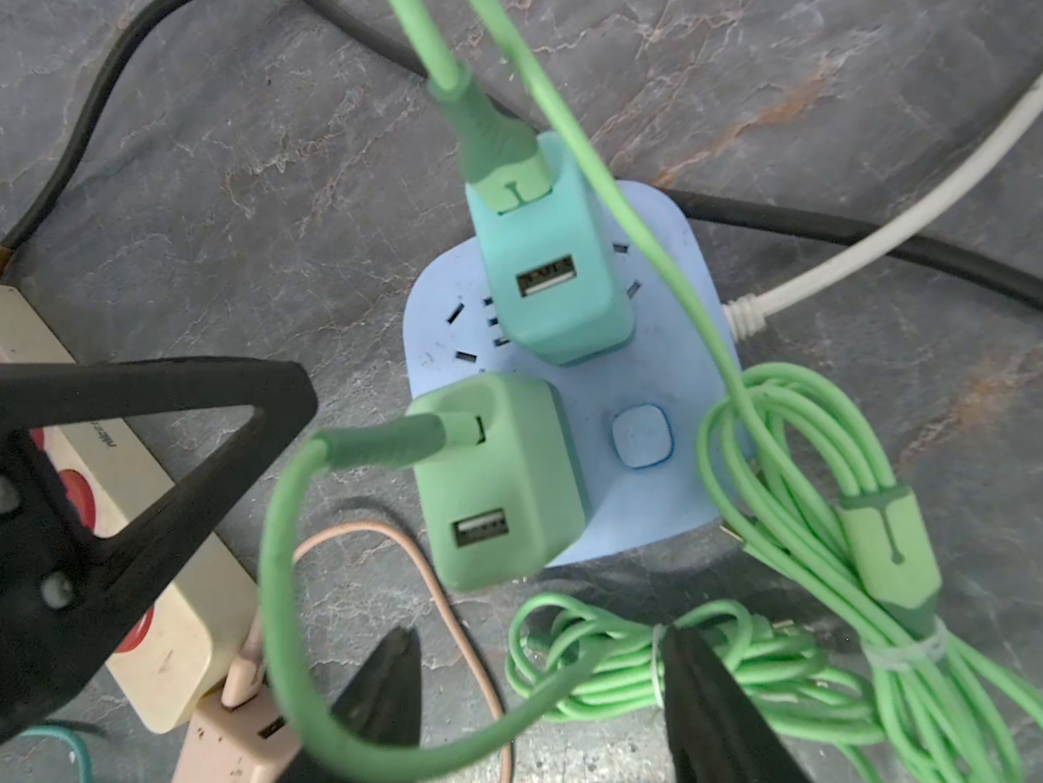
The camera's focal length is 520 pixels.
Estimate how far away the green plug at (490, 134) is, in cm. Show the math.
Actual span ~ 1.2 cm
Edges: (460, 148), (522, 120)
Span in the image = sqrt((522 - 460)**2 + (148 - 120)**2) = 68 px
Depth = focal length * actual span / span in the image = 520 * 1.2 / 68 = 9.2 cm
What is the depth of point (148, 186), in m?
0.262
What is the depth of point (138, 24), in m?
0.242
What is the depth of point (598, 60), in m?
0.191
